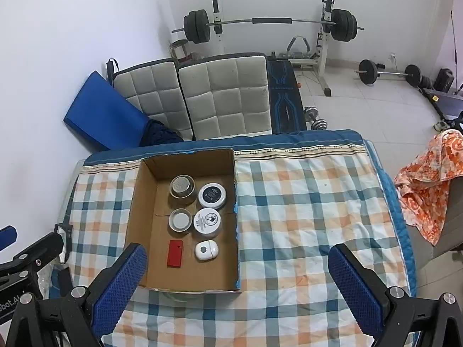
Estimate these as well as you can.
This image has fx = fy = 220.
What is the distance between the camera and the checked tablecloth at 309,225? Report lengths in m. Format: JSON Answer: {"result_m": 0.528}
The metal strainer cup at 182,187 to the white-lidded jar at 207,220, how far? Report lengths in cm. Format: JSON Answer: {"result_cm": 11.1}
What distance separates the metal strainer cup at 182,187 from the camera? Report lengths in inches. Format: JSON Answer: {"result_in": 21.9}
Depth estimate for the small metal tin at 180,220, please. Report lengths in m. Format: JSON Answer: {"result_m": 0.550}
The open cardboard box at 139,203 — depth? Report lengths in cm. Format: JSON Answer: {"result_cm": 51.5}
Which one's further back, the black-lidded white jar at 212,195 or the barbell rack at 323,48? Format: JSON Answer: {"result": "barbell rack"}
